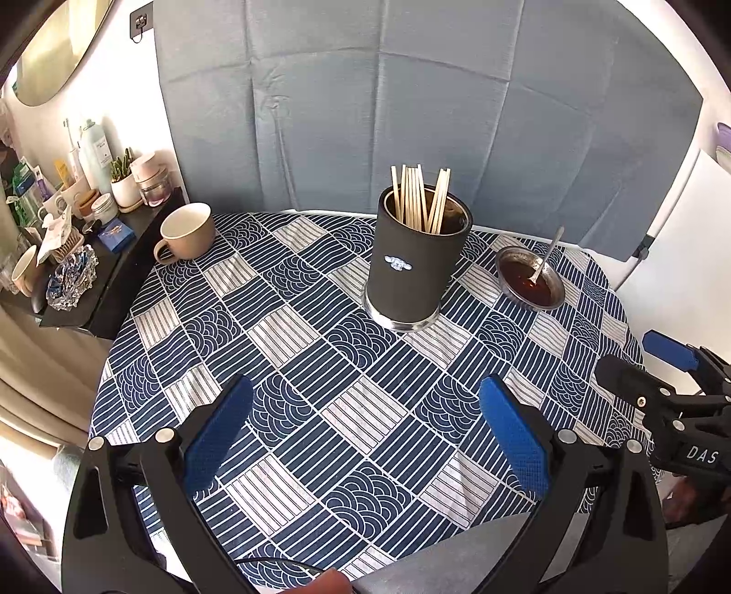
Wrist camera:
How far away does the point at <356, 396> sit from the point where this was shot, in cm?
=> Somewhere near 31.6 cm.
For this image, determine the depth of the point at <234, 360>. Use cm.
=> That's 32.7 cm.
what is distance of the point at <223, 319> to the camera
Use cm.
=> Maybe 36.3 cm.
